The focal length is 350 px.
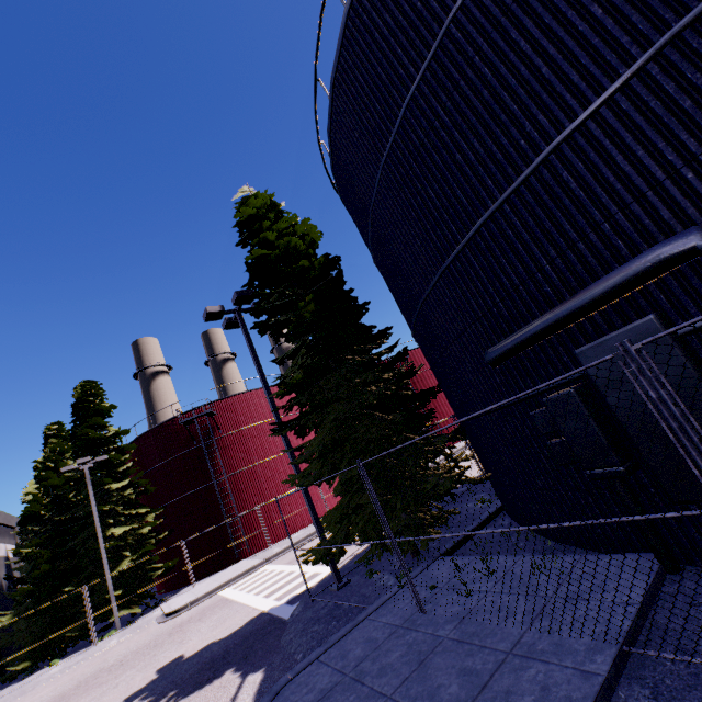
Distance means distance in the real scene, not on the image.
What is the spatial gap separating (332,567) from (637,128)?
12087mm

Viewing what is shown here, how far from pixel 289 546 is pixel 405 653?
59.9ft

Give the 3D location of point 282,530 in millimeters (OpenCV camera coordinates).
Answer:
(-5310, 13891, 27188)

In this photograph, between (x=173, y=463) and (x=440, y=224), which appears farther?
(x=173, y=463)

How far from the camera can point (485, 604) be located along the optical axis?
598cm

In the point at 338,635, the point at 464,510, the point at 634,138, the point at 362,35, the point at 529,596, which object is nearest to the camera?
the point at 634,138

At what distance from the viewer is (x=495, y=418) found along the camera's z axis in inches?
307

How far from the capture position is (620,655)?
392 cm

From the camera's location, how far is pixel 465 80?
19.8 feet

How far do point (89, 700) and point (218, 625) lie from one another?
406 centimetres

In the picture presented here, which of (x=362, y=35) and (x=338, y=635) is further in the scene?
(x=362, y=35)

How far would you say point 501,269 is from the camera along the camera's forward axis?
6297 millimetres

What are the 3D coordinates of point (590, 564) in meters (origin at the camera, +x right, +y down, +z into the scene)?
(3.93, 3.50, 5.75)

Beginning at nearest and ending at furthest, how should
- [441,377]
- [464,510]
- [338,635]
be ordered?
[338,635]
[441,377]
[464,510]

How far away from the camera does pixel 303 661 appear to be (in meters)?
6.82

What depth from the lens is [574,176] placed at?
502 centimetres

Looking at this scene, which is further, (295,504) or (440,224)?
(295,504)

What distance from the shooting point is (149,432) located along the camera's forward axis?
29203 mm

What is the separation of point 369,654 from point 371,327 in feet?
28.1

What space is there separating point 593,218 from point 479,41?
353 centimetres

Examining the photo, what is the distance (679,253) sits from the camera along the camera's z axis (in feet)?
13.1

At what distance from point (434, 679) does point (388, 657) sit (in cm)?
123

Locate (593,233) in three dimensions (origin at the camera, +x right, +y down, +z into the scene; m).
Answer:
(3.44, -1.67, 4.98)
